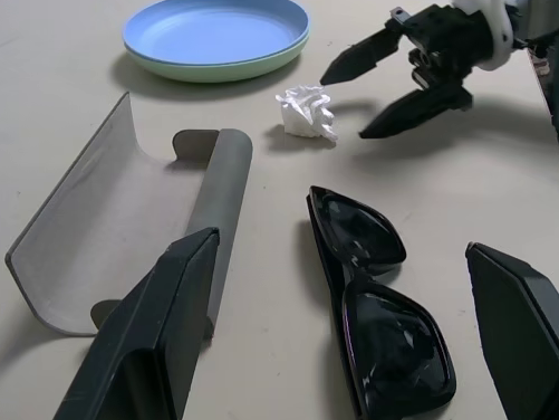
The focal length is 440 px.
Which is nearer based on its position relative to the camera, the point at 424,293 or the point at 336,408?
the point at 336,408

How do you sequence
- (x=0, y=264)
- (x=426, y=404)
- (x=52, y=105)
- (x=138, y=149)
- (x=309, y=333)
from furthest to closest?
(x=52, y=105), (x=138, y=149), (x=0, y=264), (x=309, y=333), (x=426, y=404)

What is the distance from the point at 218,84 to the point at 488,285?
0.381 metres

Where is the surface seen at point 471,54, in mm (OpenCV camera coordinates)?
(146, -119, 329)

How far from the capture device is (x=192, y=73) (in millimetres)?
420

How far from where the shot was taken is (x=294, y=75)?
45.7 cm

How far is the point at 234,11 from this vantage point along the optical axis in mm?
565

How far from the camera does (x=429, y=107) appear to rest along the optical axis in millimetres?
324

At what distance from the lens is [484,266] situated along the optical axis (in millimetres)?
111

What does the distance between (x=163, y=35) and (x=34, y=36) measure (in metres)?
0.170

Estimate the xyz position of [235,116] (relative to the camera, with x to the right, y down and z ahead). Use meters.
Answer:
(-0.038, -0.081, 0.391)

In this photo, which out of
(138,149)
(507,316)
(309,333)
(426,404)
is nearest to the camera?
(507,316)

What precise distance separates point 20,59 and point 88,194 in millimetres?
338

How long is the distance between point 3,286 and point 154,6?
40.1 cm

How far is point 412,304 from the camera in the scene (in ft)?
0.702

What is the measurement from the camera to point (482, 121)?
0.374m

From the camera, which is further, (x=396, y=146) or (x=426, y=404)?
(x=396, y=146)

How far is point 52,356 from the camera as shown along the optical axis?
0.211m

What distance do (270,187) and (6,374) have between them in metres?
0.185

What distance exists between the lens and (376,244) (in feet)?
0.816

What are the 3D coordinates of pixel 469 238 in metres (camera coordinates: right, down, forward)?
(0.117, 0.018, 0.264)

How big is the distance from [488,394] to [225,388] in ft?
0.385

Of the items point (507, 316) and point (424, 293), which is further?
point (424, 293)
